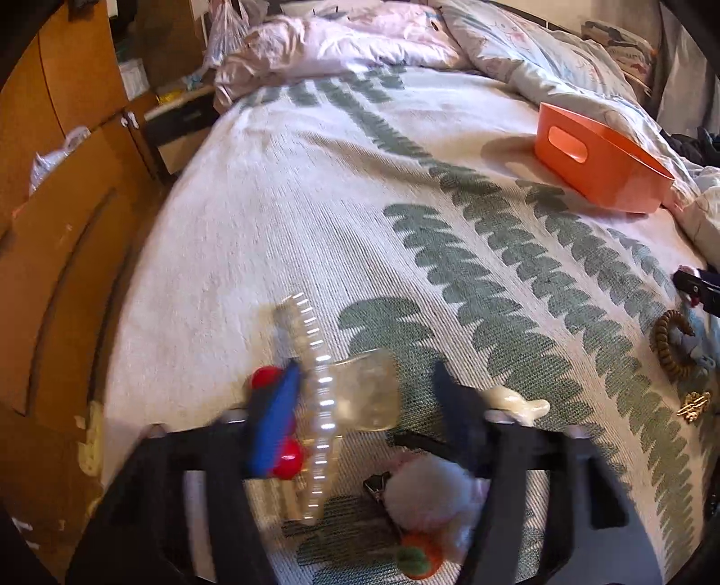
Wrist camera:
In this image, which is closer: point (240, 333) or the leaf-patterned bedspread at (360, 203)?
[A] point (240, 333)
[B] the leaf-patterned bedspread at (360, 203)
[A] point (240, 333)
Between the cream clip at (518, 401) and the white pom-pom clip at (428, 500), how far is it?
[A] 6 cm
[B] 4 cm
[A] 6 cm
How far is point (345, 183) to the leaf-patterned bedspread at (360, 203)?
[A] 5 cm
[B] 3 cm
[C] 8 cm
[B] 3 cm
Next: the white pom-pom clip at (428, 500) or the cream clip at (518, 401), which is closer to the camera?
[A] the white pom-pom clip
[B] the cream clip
[A] the white pom-pom clip
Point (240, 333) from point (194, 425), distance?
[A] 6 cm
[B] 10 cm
[A] 6 cm
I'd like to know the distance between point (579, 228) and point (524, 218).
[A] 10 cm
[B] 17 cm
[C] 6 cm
[C] 6 cm
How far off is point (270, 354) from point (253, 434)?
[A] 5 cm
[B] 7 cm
[B] 7 cm
